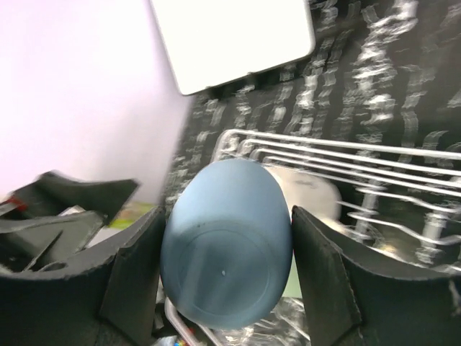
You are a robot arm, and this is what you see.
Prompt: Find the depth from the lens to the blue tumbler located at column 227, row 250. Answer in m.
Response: 0.107 metres

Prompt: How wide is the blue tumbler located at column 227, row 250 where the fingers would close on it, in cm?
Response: 5.2 centimetres

